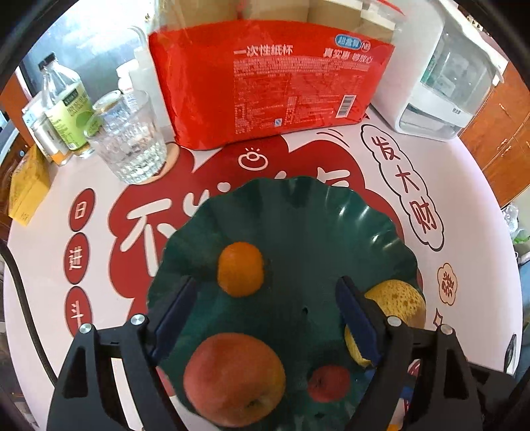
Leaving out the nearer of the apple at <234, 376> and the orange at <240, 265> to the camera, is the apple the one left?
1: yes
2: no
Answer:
2
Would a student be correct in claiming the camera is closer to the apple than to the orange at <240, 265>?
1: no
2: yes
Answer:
2
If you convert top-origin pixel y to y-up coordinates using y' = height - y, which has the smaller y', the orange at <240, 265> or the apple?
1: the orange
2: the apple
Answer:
2
